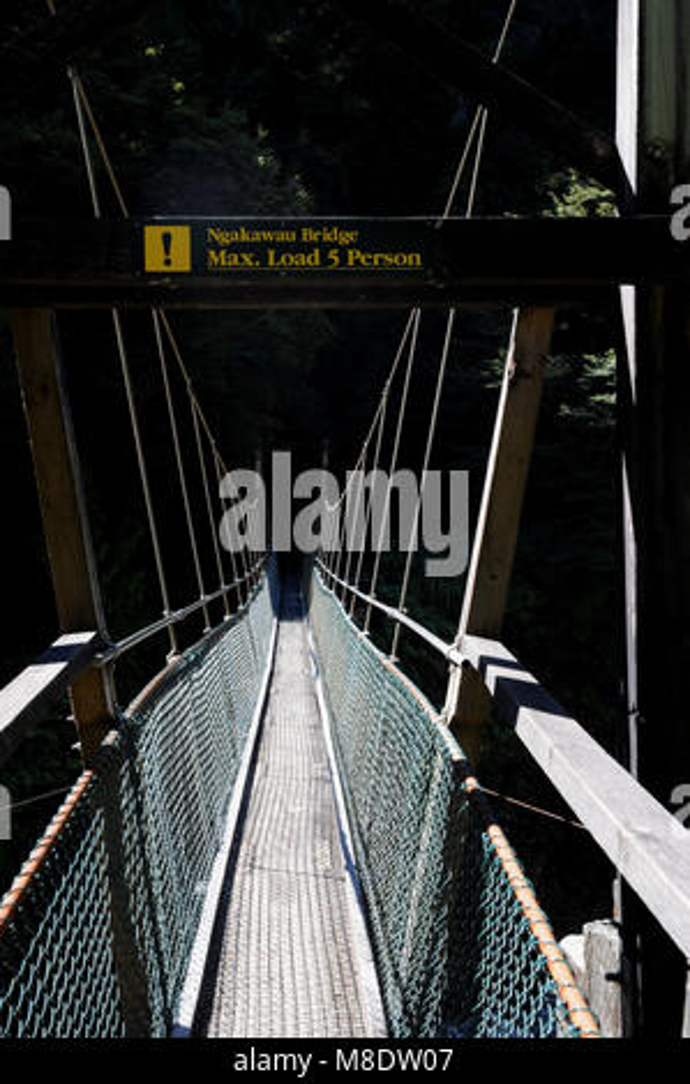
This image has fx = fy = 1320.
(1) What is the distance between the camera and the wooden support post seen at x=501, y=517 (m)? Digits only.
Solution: 4.52
